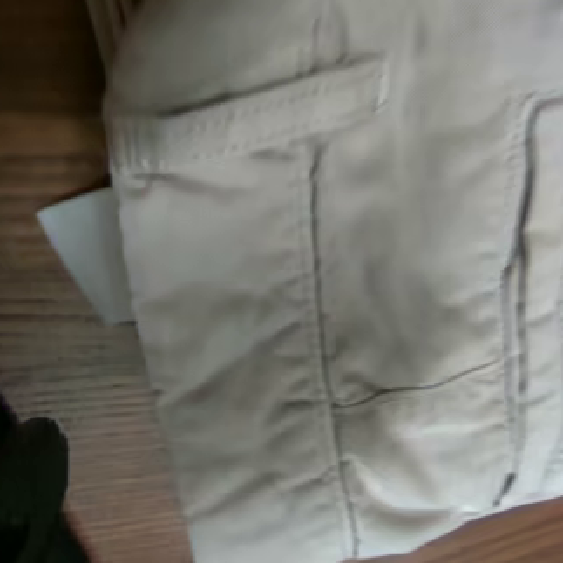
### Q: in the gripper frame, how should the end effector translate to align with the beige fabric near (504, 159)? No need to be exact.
5 centimeters right and 2 centimeters up to line up with the beige fabric near (504, 159).

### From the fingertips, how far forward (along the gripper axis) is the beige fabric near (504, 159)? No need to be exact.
It's 10 centimeters.

